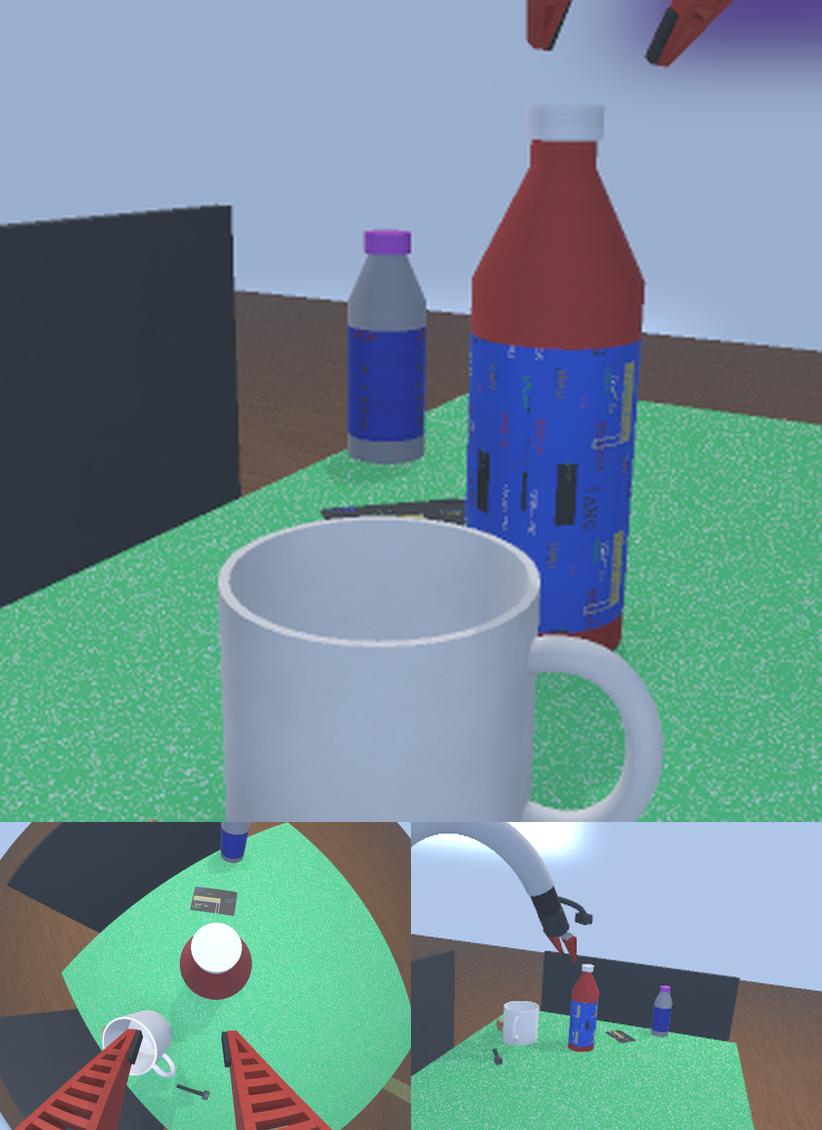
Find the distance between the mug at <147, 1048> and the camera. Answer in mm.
321 mm
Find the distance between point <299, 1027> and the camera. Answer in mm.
313 mm
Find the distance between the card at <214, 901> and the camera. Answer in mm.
338 mm
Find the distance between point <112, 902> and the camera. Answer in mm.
656 mm
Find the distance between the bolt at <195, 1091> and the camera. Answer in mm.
303 mm
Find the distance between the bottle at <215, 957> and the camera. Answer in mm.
106 mm
